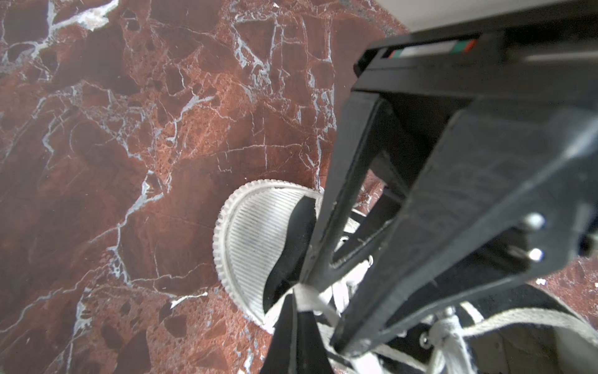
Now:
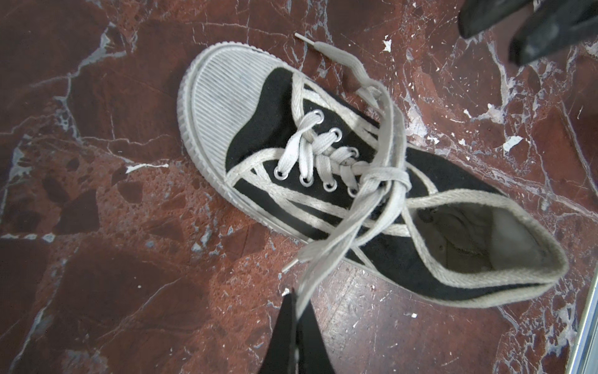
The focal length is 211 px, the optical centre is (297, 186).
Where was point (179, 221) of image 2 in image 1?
[222, 349]
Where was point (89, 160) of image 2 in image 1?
[138, 302]
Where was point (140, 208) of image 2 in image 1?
[185, 341]
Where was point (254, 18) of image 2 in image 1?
[269, 135]
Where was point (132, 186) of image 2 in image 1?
[177, 320]
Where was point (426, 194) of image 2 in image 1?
[472, 323]
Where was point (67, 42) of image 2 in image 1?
[115, 196]
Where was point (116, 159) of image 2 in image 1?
[162, 296]
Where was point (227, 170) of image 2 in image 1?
[265, 312]
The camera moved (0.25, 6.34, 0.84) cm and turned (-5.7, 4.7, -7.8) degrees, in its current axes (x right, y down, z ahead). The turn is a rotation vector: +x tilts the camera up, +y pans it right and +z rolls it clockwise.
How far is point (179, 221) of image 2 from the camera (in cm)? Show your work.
Match in image 1: (222, 349)
Lens distortion: small, but non-square pixels can throw off triangulation
Depth ≈ 15.0 cm
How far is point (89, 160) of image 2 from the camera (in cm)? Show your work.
Match in image 1: (138, 302)
Lens distortion: small, but non-square pixels can throw off triangulation
Depth ≈ 14.2 cm
